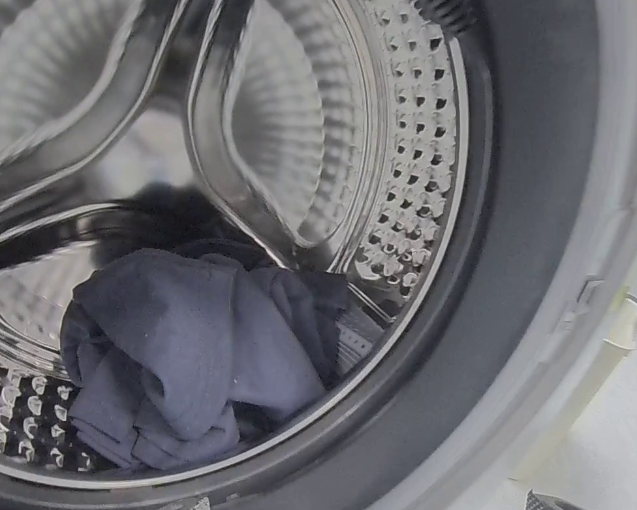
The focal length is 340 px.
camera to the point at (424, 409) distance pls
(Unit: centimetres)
17.1

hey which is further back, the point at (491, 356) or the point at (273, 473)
point at (273, 473)

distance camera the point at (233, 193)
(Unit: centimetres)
35.7

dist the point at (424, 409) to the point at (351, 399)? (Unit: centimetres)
5.2

